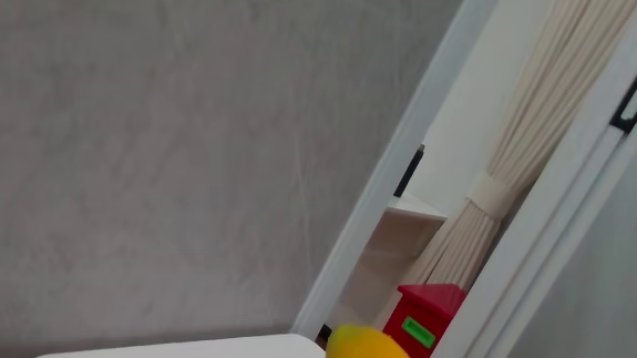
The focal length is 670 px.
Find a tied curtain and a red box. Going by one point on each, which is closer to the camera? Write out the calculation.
Tied curtain: pixel (504, 202), depth: about 201.3 cm
Red box: pixel (427, 318), depth: about 168.8 cm
Depths: 168.8 < 201.3
Closer: red box
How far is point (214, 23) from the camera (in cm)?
52.8
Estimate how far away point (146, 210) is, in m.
0.585
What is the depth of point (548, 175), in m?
1.479
